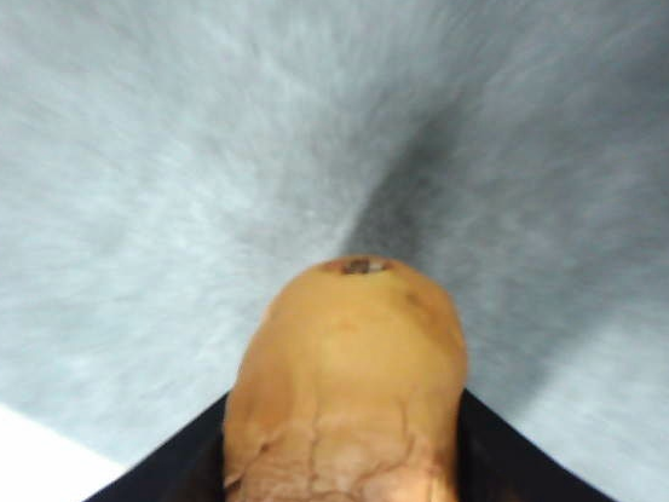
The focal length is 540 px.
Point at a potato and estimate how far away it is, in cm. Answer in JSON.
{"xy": [346, 409], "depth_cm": 8.7}
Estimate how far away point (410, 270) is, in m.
0.106
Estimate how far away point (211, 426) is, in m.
0.102
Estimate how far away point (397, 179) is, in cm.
13.9
